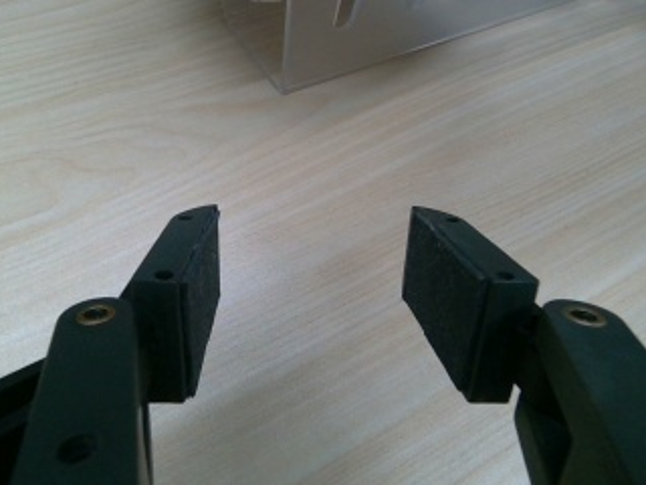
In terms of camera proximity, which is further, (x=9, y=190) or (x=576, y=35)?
(x=576, y=35)

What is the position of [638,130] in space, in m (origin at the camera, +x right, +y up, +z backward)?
(0.152, 0.054, -0.225)

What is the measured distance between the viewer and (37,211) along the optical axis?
0.153m

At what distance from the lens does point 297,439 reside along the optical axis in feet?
0.425

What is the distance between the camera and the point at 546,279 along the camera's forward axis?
173 millimetres

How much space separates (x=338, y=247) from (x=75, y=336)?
111 millimetres

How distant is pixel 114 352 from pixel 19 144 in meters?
0.153

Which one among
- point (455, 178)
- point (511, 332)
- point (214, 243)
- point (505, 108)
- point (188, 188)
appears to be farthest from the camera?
point (505, 108)

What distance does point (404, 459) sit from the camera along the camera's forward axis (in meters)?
0.132

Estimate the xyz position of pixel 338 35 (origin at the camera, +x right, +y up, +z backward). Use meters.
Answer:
(0.006, 0.089, -0.188)

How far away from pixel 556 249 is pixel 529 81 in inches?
3.94

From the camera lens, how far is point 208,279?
9.7cm

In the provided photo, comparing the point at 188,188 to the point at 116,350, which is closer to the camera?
the point at 116,350

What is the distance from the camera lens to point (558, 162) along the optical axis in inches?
8.10

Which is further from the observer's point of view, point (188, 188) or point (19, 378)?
point (188, 188)

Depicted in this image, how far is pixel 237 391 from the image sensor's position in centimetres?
13.4

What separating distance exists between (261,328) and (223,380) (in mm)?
21

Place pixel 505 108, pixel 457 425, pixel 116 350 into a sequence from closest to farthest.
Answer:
1. pixel 116 350
2. pixel 457 425
3. pixel 505 108

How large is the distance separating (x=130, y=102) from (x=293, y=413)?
0.148m

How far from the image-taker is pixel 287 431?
130mm

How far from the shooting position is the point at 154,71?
0.653ft

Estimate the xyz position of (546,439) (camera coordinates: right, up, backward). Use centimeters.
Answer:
(3.5, -3.1, -7.2)

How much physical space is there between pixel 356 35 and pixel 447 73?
0.190 feet
